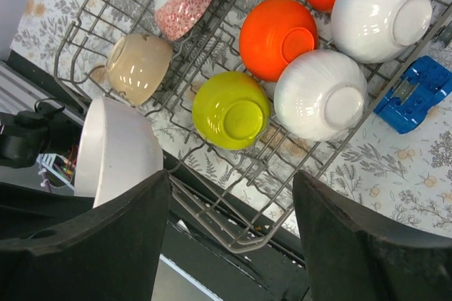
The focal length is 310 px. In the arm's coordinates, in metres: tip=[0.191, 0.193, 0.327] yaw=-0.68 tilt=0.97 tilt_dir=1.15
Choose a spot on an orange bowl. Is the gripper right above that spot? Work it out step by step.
Orange bowl: at (278, 35)
Where the gripper would land: (309, 157)
Error right in the image ≈ -0.022 m
Error up in the image ≈ 0.150 m
Image right, in the arm's axes = (cos(yaw), sin(yaw)) = (cos(-0.68), sin(-0.68)) = (0.778, -0.629)
Image up, in the arm's axes = (-sin(yaw), cos(yaw)) = (0.629, 0.778)
Move = error right × image right + error up × image up = -0.022 × (0.778, -0.629) + 0.150 × (0.629, 0.778) = (0.077, 0.131) m
Target = tip + move = (0.191, 0.193) + (0.077, 0.131) = (0.268, 0.324) m
Distance to move = √(0.077² + 0.131²) = 0.152 m
Lined up (within 0.02 m)? 0.152 ≥ 0.02, so no
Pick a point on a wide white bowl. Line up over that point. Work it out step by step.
Wide white bowl: at (121, 158)
Where the gripper would land: (309, 157)
Error right in the image ≈ -0.092 m
Error up in the image ≈ 0.005 m
Image right, in the arm's axes = (cos(yaw), sin(yaw)) = (cos(-0.68), sin(-0.68)) = (0.778, -0.629)
Image up, in the arm's axes = (-sin(yaw), cos(yaw)) = (0.629, 0.778)
Move = error right × image right + error up × image up = -0.092 × (0.778, -0.629) + 0.005 × (0.629, 0.778) = (-0.068, 0.062) m
Target = tip + move = (0.191, 0.193) + (-0.068, 0.062) = (0.123, 0.255) m
Distance to move = √((-0.068)² + 0.062²) = 0.092 m
Already lined up (within 0.02 m)? 0.092 ≥ 0.02, so no
